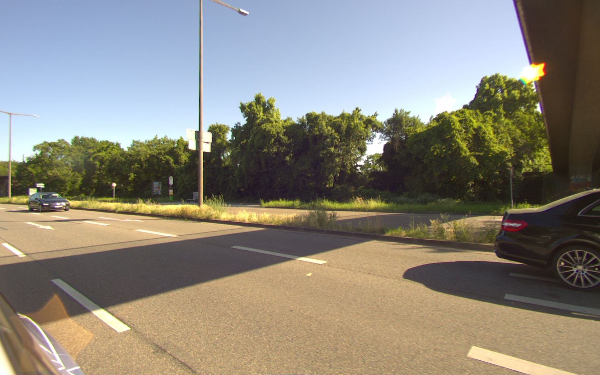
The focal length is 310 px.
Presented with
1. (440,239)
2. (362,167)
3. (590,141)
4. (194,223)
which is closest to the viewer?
(440,239)

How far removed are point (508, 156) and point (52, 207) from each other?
120ft

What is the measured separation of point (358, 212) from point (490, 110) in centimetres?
3162

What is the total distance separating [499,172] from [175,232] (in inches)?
991

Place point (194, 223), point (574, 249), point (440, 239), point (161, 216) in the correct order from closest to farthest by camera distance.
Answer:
1. point (574, 249)
2. point (440, 239)
3. point (194, 223)
4. point (161, 216)

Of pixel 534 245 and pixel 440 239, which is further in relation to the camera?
pixel 440 239

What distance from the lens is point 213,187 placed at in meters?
46.0

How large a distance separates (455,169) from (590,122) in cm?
950

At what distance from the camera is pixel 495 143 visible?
2606 centimetres

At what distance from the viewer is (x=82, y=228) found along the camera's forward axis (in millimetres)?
12198

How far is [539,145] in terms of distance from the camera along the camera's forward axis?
43.3 metres

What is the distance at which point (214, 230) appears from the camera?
1115 cm

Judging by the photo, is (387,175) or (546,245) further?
(387,175)

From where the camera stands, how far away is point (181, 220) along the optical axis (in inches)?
601

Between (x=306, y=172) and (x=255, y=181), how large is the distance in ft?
24.6

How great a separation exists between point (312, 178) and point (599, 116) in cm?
2382

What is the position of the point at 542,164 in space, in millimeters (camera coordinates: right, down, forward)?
(34582, -2984, 43522)

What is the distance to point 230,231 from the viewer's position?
422 inches

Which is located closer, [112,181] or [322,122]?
[322,122]

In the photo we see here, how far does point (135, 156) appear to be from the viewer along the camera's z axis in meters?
54.6

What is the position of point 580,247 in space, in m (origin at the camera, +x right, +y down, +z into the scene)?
(4.19, 0.87, 4.59)

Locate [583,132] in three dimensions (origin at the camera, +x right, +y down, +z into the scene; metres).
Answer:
(17.47, -3.16, 18.93)

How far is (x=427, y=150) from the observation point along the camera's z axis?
26.8m
